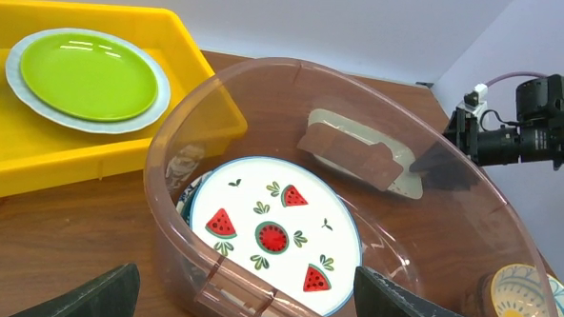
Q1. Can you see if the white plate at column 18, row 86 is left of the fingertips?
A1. Yes.

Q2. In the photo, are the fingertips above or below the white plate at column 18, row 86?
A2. Below.

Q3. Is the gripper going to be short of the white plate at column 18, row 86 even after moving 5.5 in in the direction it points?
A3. Yes.

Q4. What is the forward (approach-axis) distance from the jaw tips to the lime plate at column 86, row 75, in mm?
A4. 344 mm.

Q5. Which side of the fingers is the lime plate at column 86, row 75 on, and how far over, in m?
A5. 0.207 m left.

